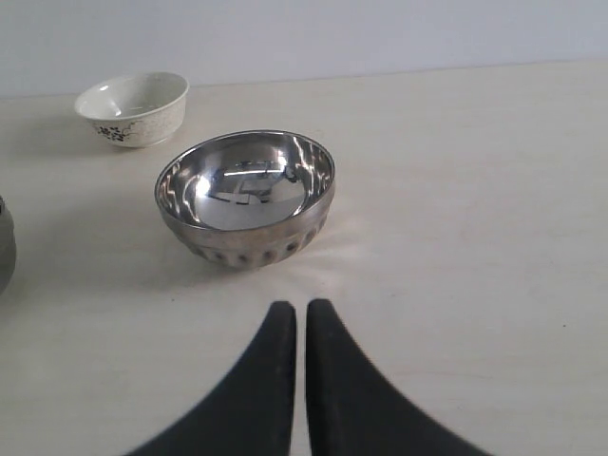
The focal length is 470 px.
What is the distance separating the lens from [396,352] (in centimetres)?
29.8

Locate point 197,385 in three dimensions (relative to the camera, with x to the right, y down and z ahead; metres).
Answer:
(-0.065, 0.109, 0.291)

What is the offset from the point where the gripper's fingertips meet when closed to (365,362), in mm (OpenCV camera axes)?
(12, -4, -33)

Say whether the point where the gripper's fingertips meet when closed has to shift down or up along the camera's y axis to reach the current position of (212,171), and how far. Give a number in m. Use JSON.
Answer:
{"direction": "up", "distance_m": 0.063}

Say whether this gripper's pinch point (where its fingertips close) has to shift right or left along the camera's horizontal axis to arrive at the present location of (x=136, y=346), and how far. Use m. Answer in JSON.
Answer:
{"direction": "left", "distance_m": 0.112}

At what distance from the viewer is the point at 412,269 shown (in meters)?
0.354

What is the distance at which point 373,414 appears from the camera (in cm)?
6.9

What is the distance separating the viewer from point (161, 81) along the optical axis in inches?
21.98

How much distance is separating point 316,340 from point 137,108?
20.94 inches

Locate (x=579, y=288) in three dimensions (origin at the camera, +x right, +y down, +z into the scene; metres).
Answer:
(0.192, 0.055, 0.328)

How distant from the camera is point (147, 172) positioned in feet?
1.621

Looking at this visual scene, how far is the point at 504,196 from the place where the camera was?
16.32 inches

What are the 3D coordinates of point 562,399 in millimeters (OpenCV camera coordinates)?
(146, 107, 266)

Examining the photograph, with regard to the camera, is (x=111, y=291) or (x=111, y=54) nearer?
(x=111, y=291)

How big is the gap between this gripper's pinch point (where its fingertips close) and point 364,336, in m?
0.201

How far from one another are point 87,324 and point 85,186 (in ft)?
0.630

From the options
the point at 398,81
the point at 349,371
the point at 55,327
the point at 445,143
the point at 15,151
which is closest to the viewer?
the point at 349,371

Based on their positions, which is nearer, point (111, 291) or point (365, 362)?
point (365, 362)

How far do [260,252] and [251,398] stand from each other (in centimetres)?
24.2

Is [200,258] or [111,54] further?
[111,54]

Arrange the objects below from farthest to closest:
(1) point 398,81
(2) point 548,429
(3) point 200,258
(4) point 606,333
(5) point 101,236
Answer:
(1) point 398,81, (5) point 101,236, (3) point 200,258, (4) point 606,333, (2) point 548,429

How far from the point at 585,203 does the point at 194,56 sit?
0.503 metres

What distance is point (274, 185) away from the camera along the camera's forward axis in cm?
37.7

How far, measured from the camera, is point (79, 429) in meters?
0.275

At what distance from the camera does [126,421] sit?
10.88 inches

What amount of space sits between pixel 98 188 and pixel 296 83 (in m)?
0.306

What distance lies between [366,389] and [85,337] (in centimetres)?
30.4
